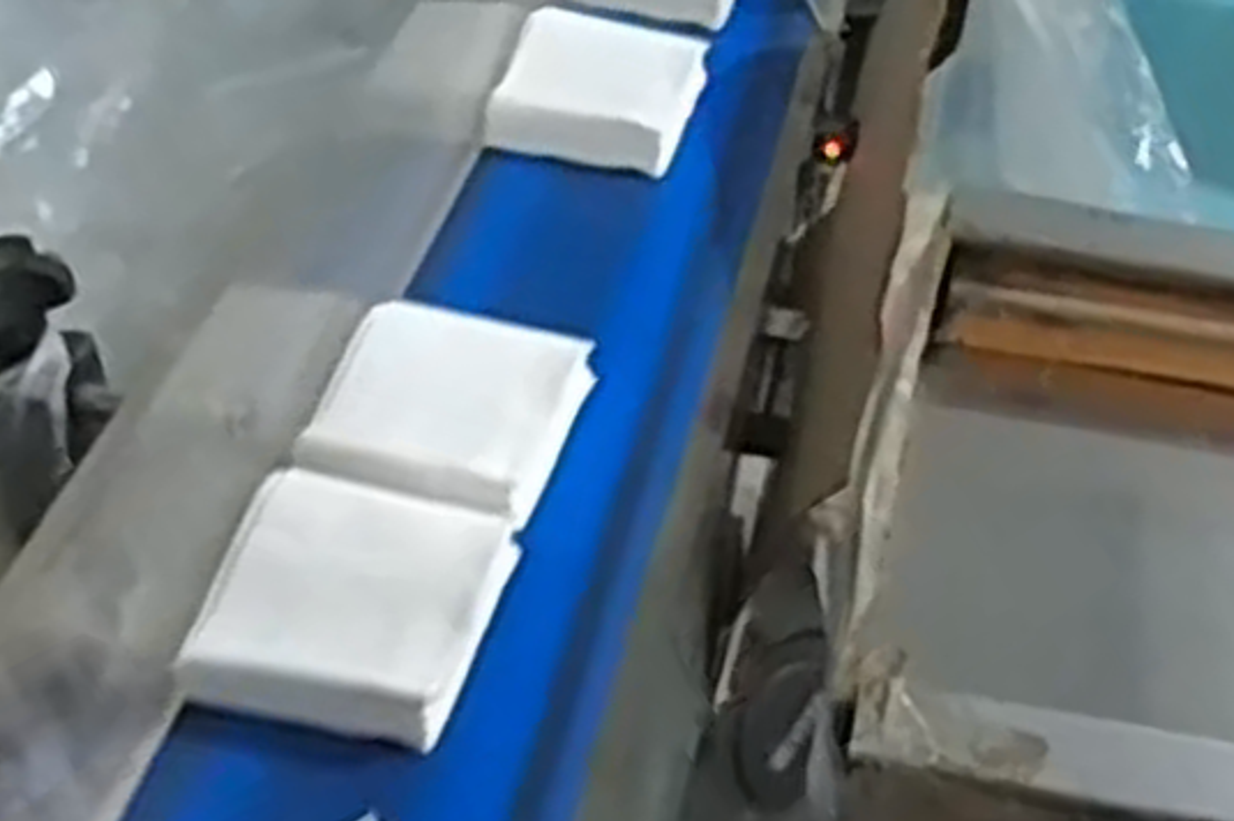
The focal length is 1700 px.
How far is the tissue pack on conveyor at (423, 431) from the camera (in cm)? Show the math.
Opposite edges: (333, 372), (566, 438)
Physical span ~ 9.8 cm
Span in the image = sqrt((566 - 333)**2 + (438 - 372)**2) = 242 px
Distance = focal length * physical span / span in the image = 1700 * 9.8 / 242 = 68.8 cm
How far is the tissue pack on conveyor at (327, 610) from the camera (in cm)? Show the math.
Opposite edges: (214, 578), (479, 643)
Physical span ~ 9.9 cm
Span in the image = sqrt((479 - 214)**2 + (643 - 578)**2) = 273 px
Distance = focal length * physical span / span in the image = 1700 * 9.9 / 273 = 61.6 cm
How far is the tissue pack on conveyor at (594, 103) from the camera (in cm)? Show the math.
Opposite edges: (502, 73), (693, 112)
Physical span ~ 10.1 cm
Span in the image = sqrt((693 - 502)**2 + (112 - 73)**2) = 195 px
Distance = focal length * physical span / span in the image = 1700 * 10.1 / 195 = 88.1 cm
